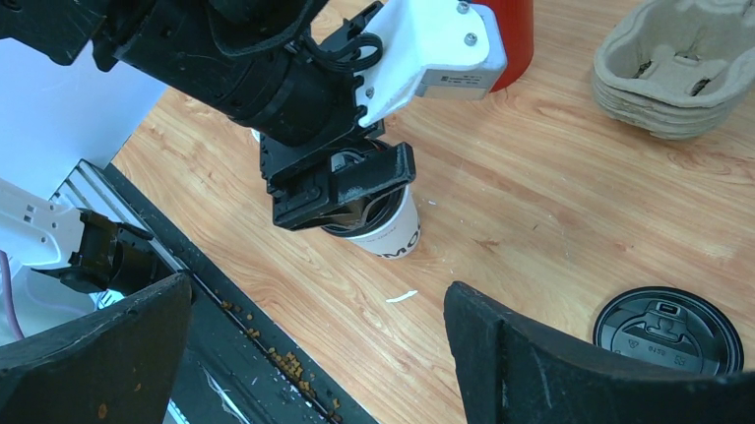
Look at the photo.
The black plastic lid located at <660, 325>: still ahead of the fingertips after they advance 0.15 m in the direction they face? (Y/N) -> N
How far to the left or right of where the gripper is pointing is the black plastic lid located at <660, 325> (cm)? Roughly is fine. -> right: 27
